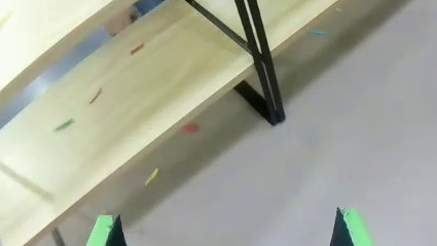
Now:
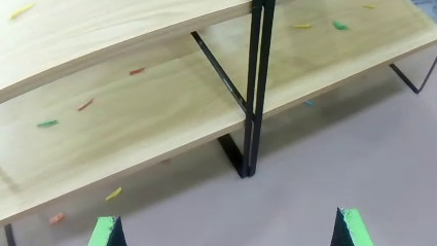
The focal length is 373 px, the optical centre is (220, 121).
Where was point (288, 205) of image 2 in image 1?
[327, 140]
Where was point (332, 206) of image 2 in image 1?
[373, 130]
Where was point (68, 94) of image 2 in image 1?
[77, 91]
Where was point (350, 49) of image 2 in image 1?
out of view
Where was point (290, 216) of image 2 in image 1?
[332, 151]
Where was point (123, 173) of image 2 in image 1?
[147, 150]
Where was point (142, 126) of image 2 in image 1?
[154, 98]
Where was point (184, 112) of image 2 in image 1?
[192, 73]
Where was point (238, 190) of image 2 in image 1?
[273, 139]
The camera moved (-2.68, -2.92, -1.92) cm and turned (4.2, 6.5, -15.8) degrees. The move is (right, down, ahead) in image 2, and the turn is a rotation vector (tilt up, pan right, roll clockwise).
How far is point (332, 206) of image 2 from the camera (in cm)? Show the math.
Match in image 1: (373, 130)
Lens distortion: too large to triangulate
Depth by eye ≈ 56.6 cm
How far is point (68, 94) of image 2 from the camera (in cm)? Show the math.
Match in image 1: (77, 91)
Lens distortion: too large to triangulate
Depth by eye ≈ 49.4 cm
